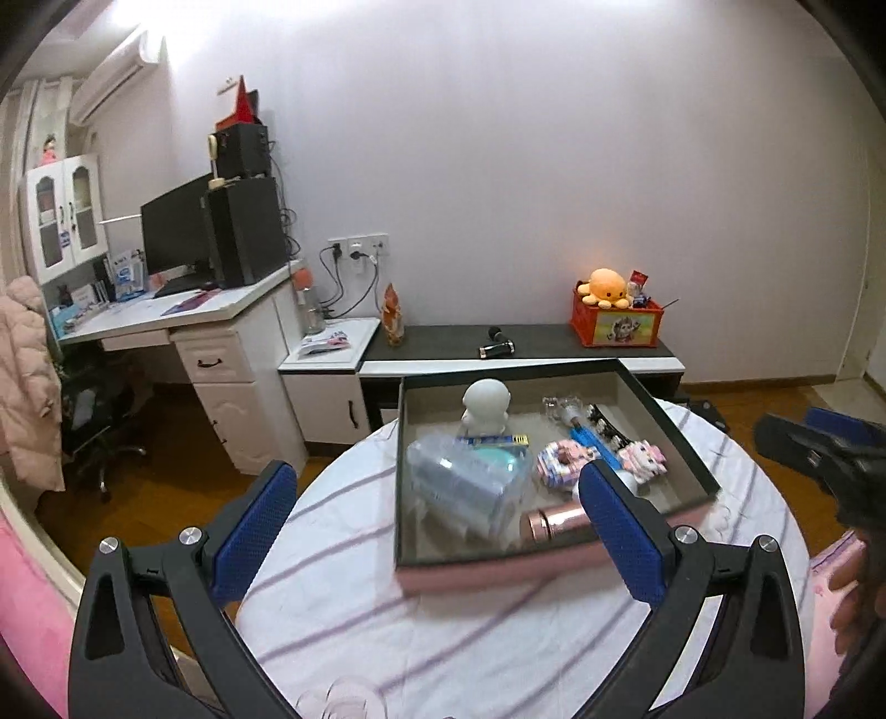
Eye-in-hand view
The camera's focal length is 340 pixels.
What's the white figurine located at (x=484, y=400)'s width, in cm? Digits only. 4
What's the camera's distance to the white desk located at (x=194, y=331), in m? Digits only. 0.88
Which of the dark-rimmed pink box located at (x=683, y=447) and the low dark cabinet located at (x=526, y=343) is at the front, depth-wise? dark-rimmed pink box
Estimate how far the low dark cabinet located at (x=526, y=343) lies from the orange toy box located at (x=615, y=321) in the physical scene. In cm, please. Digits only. 35
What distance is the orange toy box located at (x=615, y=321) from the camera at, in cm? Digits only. 111
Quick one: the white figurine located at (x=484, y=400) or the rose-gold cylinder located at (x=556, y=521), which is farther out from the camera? white figurine
